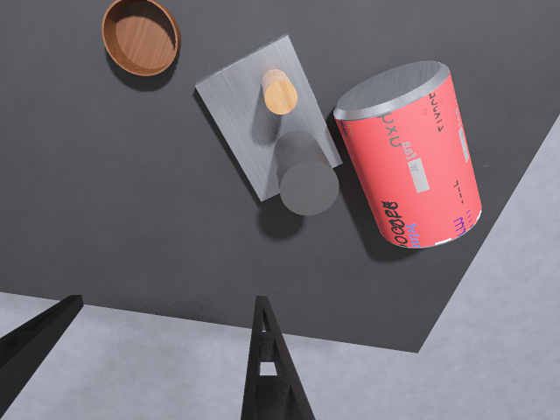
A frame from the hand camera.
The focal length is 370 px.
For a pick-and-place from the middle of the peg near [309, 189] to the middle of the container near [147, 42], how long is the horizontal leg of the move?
126 mm

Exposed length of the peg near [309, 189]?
65 mm

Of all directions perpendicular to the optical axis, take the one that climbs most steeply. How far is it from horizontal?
27 degrees

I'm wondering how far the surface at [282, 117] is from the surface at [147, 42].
101 mm

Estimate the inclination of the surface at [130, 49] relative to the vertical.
90 degrees

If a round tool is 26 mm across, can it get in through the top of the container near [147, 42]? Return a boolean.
True

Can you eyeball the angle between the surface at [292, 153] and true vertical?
0 degrees

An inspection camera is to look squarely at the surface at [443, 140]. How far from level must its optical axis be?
69 degrees

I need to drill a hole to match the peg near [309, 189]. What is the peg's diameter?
35 mm

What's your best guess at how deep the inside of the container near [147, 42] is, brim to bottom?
20 mm

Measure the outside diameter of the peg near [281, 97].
18 mm

